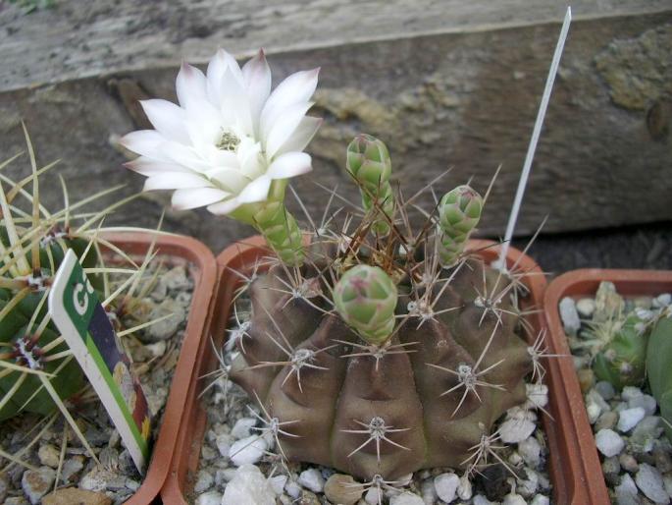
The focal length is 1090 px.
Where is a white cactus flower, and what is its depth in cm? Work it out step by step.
Pixel: (227, 134)
Edges: (136, 171), (313, 92)
Size in the image = √((313 − 136)² + (171 − 92)²) = 194 px
True size ≈ 4.2 cm
Distance from the camera = focal length × true size / size in the image = 1090 × 4.2 / 194 = 23.6 cm
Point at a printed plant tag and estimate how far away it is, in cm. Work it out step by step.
Pixel: (100, 356)
Edges: (61, 263), (143, 470)
Size in the image = √((143 − 61)² + (470 − 263)²) = 223 px
True size ≈ 5.0 cm
Distance from the camera = focal length × true size / size in the image = 1090 × 5.0 / 223 = 24.4 cm
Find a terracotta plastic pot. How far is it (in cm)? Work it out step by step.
Pixel: (569, 376)
Edges: (581, 502), (600, 270)
Size in the image = √((600 − 581)² + (502 − 270)²) = 233 px
True size ≈ 6.8 cm
Distance from the camera = focal length × true size / size in the image = 1090 × 6.8 / 233 = 31.8 cm
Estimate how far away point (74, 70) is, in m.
0.341
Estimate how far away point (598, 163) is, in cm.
37.6
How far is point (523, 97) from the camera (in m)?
0.353
